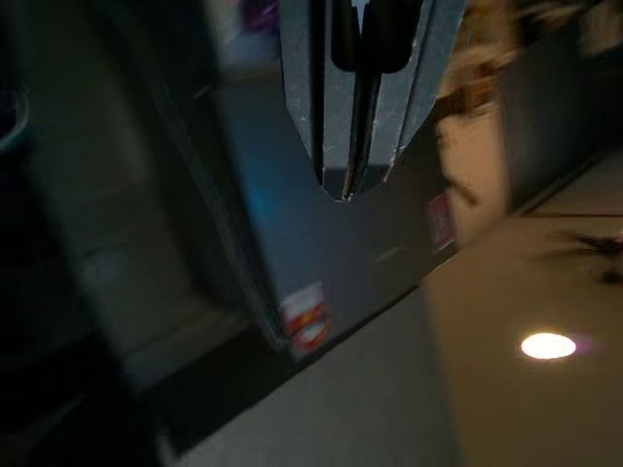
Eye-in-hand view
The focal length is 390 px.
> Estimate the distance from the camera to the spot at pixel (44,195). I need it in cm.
roughly 83.9 centimetres
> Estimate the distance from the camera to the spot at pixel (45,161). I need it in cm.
roughly 83.4 centimetres
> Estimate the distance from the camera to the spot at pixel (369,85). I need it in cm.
roughly 7.3 centimetres
